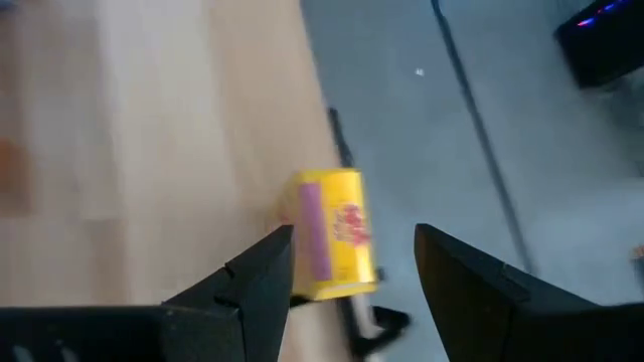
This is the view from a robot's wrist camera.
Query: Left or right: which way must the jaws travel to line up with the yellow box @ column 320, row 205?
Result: Left, that's it.
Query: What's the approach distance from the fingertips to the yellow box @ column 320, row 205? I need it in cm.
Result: About 7.9 centimeters.
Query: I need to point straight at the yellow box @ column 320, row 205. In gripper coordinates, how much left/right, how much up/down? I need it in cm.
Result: You'd move 1.6 centimeters left and 2.5 centimeters down.
